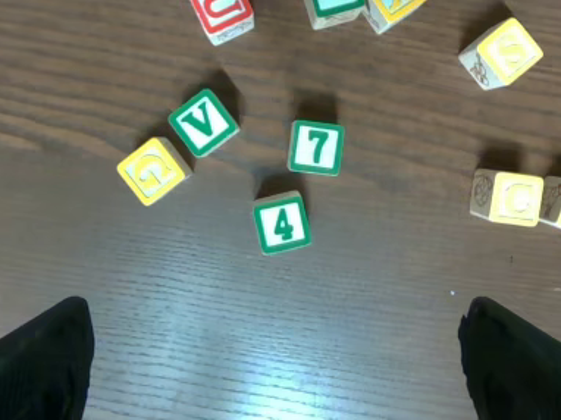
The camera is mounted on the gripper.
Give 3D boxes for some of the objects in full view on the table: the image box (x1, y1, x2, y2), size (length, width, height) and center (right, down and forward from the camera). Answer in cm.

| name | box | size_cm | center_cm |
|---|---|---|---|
| yellow letter block | [460, 18, 543, 90] | [3.3, 3.3, 3.0] | [13.4, -9.5, 28.8] |
| yellow letter block | [470, 169, 543, 226] | [3.2, 3.0, 3.0] | [13.9, -0.9, 30.1] |

